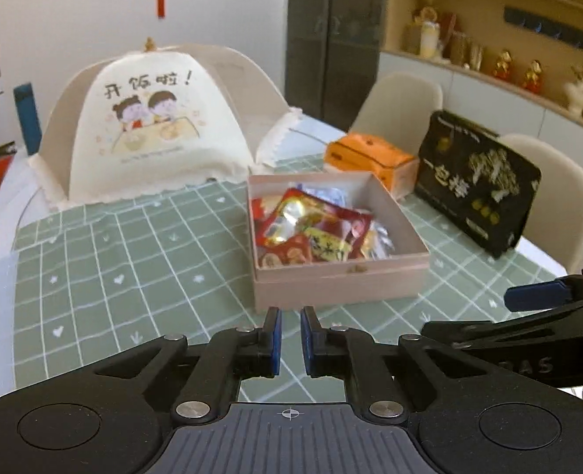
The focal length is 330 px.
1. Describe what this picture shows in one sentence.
A black gripper faces a dining table with a green grid-patterned cloth, on which sits an open box of colorful packets near other boxes, with chairs around it.
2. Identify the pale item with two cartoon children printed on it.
It is a fabric cover draped over the back of a chair.
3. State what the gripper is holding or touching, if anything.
Nothing
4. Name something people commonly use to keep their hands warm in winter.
Gloves or mittens
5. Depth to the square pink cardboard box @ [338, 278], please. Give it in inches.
13.3 in
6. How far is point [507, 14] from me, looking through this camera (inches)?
36.9 in
